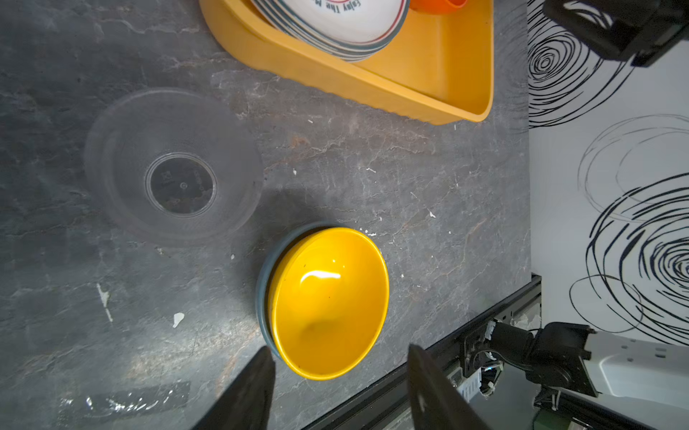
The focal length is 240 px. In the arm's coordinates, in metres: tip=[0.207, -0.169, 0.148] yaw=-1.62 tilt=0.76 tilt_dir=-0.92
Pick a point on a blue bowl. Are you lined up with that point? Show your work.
Blue bowl: at (271, 262)
Where the gripper would land if it went straight down: (257, 293)
Gap right in the picture: about 0.010 m
Gap up in the picture: about 0.021 m
Picture right, in the arm's axes = (cos(yaw), sin(yaw)) = (cos(-1.62), sin(-1.62)) = (-0.049, -0.999)
Picture up, in the arm's axes = (-sin(yaw), cos(yaw)) = (0.999, -0.049)
Move = gap right * picture right + gap up * picture up = 0.010 * (-0.049, -0.999) + 0.021 * (0.999, -0.049) = (0.020, -0.011) m
Goal = tip + move = (0.207, -0.169) + (0.020, -0.011) = (0.227, -0.180) m
Length of the move = sqrt(0.020^2 + (-0.011)^2) = 0.023 m
Lined up (within 0.02 m)? 0.023 >= 0.02, so no
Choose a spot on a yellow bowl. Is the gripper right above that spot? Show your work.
Yellow bowl: at (328, 294)
Where the gripper would land if it went straight down: (257, 293)
Gap right in the picture: about 0.078 m
Gap up in the picture: about -0.021 m
Picture right, in the arm's axes = (cos(yaw), sin(yaw)) = (cos(-1.62), sin(-1.62)) = (-0.049, -0.999)
Picture up, in the arm's axes = (-sin(yaw), cos(yaw)) = (0.999, -0.049)
Move = gap right * picture right + gap up * picture up = 0.078 * (-0.049, -0.999) + (-0.021) * (0.999, -0.049) = (-0.025, -0.077) m
Goal = tip + move = (0.207, -0.169) + (-0.025, -0.077) = (0.182, -0.246) m
Length of the move = sqrt((-0.025)^2 + (-0.077)^2) = 0.081 m
Lined up (within 0.02 m)? 0.081 >= 0.02, so no
